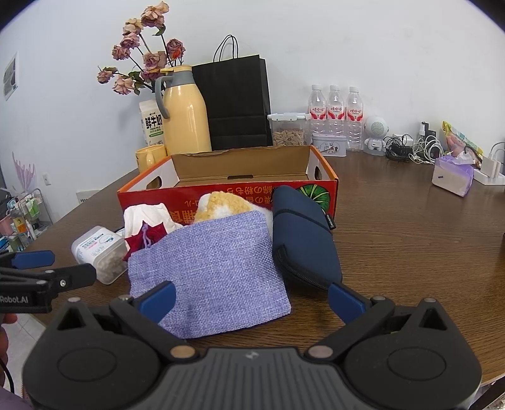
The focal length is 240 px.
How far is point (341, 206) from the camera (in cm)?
37.5
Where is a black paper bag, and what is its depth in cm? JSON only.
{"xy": [234, 87], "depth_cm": 64.1}
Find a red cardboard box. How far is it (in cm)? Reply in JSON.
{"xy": [248, 172], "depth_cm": 52.3}
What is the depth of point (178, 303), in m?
0.18
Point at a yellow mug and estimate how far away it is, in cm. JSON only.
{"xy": [150, 155], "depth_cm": 58.7}
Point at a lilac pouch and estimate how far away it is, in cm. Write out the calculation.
Pixel: (218, 264)
Opposite edges: (189, 225), (220, 332)
Apparent span = √((220 − 189)² + (332 − 225)²) = 111 px
Physical span ≈ 9.6 cm
Depth = focal length × physical span / apparent span = 240 × 9.6 / 111 = 20.8 cm
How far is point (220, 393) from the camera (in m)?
0.04
